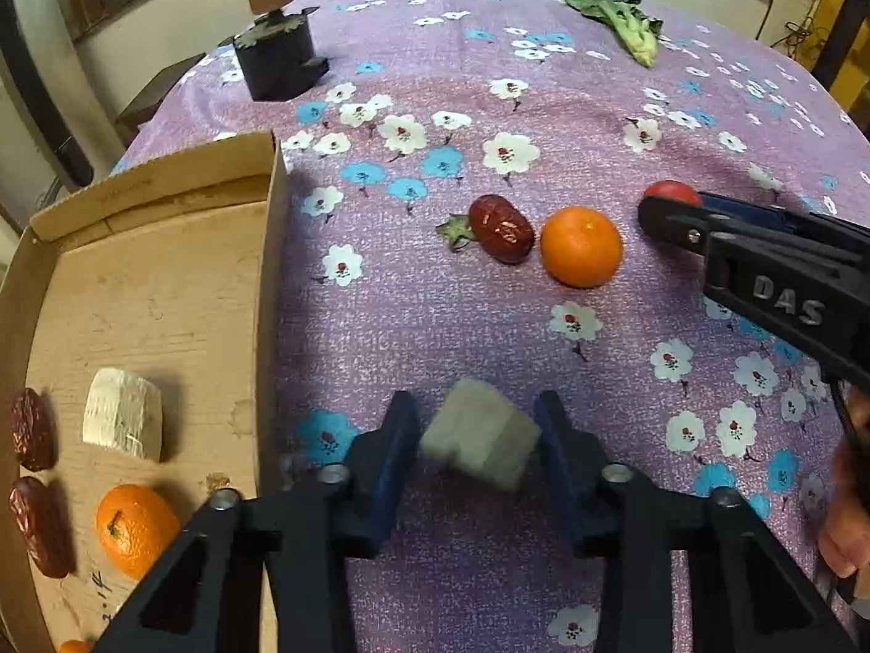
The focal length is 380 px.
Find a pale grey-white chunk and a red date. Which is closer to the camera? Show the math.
Pale grey-white chunk: pixel (481, 436), depth ≈ 9.8 cm
Red date: pixel (501, 229), depth ≈ 14.6 cm
Depths: 9.8 < 14.6
Closer to the camera: pale grey-white chunk
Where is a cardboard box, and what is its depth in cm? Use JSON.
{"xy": [272, 244], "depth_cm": 12.9}
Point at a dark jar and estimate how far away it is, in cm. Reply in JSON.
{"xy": [278, 53], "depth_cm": 19.0}
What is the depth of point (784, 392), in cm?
13.1
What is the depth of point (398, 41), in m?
0.265
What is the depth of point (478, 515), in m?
0.110
